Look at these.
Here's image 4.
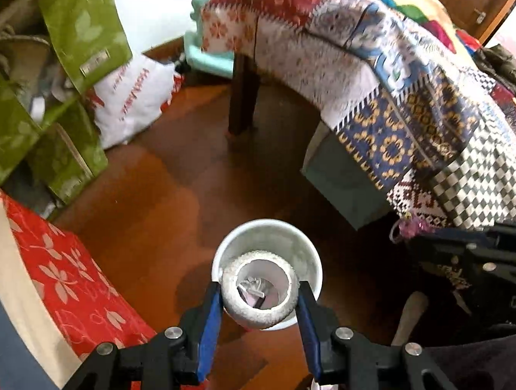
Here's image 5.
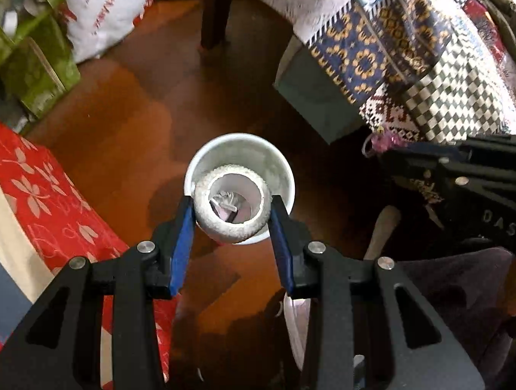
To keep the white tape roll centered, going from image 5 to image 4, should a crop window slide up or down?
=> Down.
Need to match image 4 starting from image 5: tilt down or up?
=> Up.
